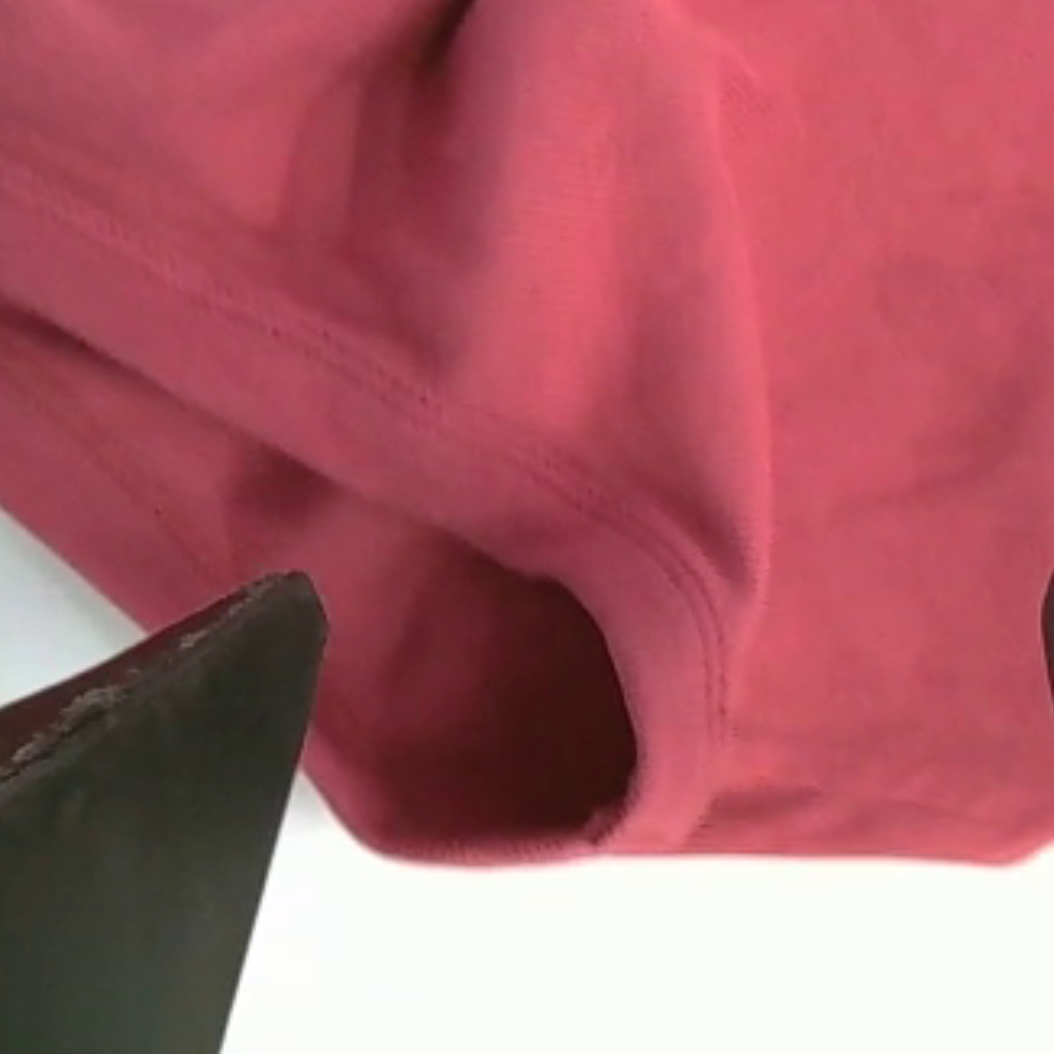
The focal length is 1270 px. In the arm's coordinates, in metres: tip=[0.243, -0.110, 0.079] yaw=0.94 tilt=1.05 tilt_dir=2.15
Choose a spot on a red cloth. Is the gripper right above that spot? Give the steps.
Red cloth: at (919, 189)
Going straight down, the gripper lands at: (462, 580)
Gap right in the picture ~ 0.103 m
Gap up in the picture ~ 0.080 m
Picture right, in the arm's axes = (cos(yaw), sin(yaw)) = (cos(0.94), sin(0.94)) = (0.590, 0.808)
Picture up, in the arm's axes = (-sin(yaw), cos(yaw)) = (-0.808, 0.590)
Move = gap right * picture right + gap up * picture up = 0.103 * (0.590, 0.808) + 0.080 * (-0.808, 0.590) = (-0.004, 0.130) m
New position = tip + move = (0.243, -0.110) + (-0.004, 0.130) = (0.239, 0.020) m
Distance to move = sqrt((-0.004)**2 + 0.130**2) = 0.130 m
Lined up (within 0.02 m)? 0.130 >= 0.02, so no
